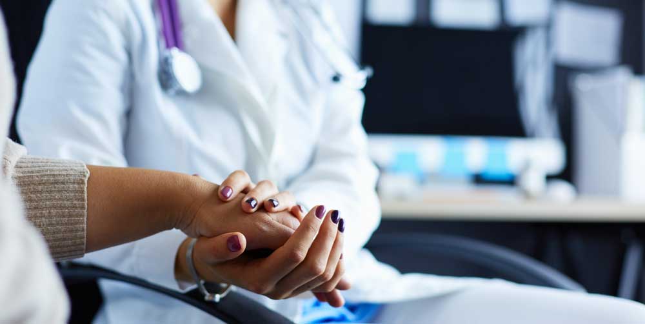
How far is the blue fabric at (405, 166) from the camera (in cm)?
204.5
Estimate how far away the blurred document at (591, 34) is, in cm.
240.6
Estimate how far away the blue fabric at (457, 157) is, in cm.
208.2
